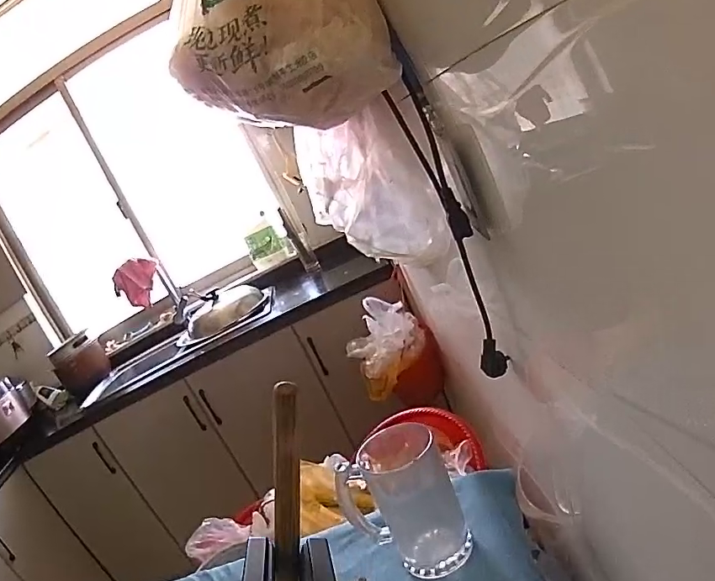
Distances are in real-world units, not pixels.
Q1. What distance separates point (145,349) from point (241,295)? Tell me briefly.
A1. Roughly 0.57 m in a straight line.

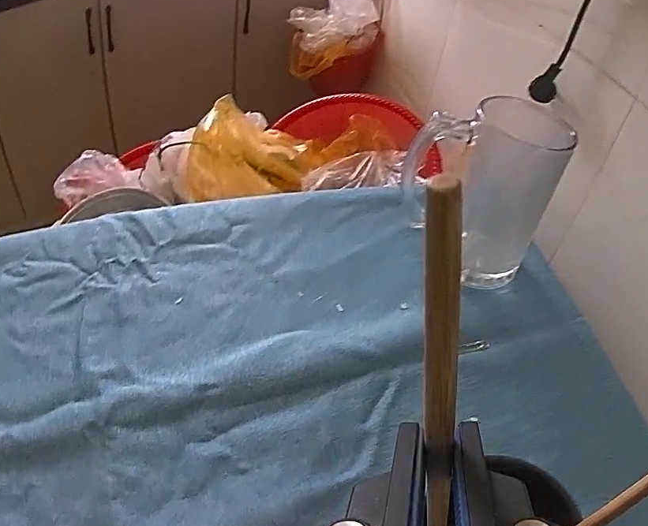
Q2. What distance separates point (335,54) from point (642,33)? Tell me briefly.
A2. Roughly 0.76 m in a straight line.

